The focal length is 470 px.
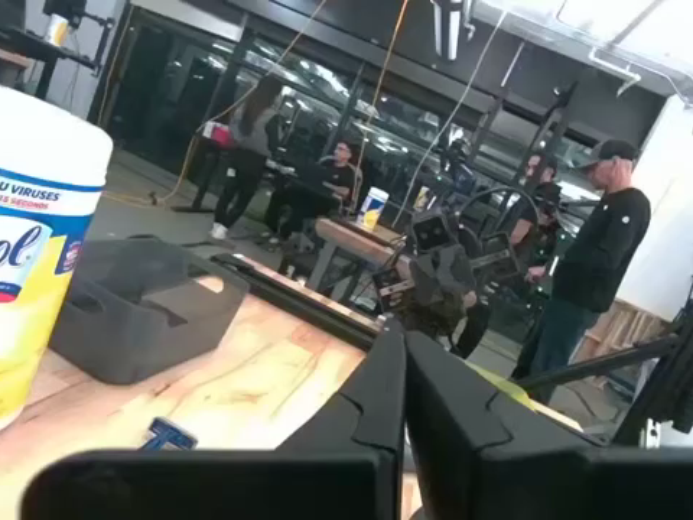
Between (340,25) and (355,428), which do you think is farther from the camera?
(340,25)

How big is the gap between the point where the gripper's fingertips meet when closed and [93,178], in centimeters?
25.1

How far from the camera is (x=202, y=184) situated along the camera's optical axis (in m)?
4.215

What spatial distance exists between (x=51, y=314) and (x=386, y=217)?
2192 mm

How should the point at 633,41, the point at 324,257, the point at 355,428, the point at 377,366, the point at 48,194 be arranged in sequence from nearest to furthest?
the point at 355,428 → the point at 377,366 → the point at 48,194 → the point at 324,257 → the point at 633,41

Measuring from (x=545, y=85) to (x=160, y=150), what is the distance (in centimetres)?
352.1

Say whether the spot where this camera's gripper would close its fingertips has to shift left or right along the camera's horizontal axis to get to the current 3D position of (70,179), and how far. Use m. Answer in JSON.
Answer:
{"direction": "left", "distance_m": 0.170}

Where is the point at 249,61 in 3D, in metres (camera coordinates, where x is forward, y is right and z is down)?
(4.367, -0.898, -1.837)

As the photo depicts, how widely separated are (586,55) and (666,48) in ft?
1.803

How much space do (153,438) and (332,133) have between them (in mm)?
3931

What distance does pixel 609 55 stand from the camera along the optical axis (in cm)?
365.5

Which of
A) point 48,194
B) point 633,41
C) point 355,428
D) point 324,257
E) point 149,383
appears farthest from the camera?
point 633,41

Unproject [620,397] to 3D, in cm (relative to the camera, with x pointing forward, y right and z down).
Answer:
(337.3, 204.0, 102.8)

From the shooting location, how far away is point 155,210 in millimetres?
3709

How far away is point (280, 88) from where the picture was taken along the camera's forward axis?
4.123 meters

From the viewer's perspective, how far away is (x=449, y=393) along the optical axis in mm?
74

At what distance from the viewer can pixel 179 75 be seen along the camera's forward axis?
4484mm

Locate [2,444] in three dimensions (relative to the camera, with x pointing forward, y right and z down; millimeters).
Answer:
(306, -222, 119)

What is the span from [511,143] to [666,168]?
1.254 metres

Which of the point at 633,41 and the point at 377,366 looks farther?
the point at 633,41

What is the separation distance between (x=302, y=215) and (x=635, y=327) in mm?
2788

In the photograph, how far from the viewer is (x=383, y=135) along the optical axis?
4091 millimetres

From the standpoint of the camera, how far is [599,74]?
3.772m

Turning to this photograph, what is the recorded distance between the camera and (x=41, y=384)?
373 mm

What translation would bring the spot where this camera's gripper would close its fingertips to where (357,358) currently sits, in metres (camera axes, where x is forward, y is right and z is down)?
(0.593, 0.002, 0.128)

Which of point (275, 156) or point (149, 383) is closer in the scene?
point (149, 383)

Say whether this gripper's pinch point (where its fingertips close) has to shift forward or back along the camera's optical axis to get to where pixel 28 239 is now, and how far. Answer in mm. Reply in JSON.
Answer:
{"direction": "forward", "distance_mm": 153}
